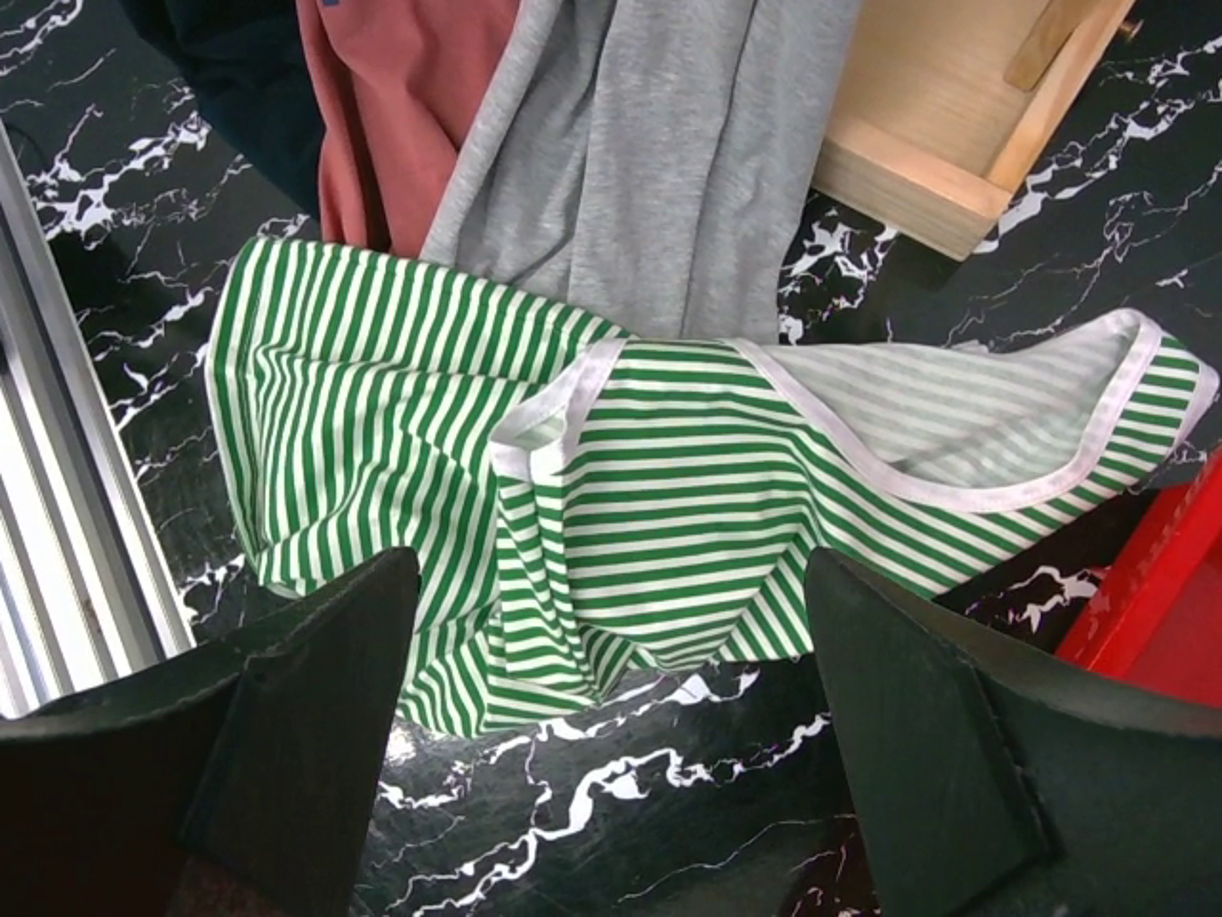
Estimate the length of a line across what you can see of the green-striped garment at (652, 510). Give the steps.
Physical size ≈ 39.5 cm
Endpoints: (228, 475), (1031, 543)
Size in the image = sqrt((1031 - 228)^2 + (543 - 475)^2) = 806 px
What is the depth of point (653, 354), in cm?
33.5
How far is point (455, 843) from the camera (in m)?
0.404
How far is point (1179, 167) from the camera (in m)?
0.385
